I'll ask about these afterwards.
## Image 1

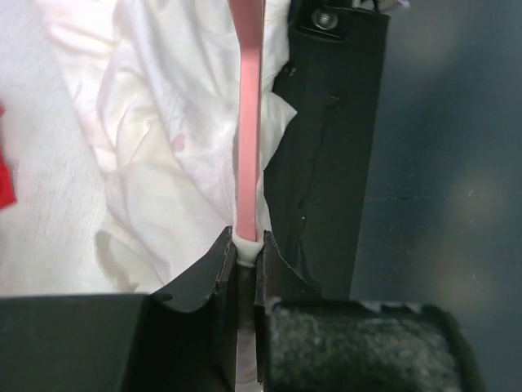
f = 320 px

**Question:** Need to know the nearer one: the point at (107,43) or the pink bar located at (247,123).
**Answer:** the pink bar located at (247,123)

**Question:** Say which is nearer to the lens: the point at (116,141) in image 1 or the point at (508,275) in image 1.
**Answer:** the point at (116,141) in image 1

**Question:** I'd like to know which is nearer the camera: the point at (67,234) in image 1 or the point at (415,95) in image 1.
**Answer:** the point at (67,234) in image 1

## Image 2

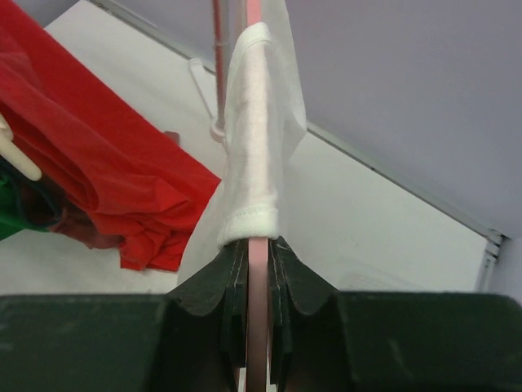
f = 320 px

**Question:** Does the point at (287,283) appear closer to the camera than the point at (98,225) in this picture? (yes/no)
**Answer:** yes

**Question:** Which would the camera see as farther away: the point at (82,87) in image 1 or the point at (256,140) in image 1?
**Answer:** the point at (82,87) in image 1

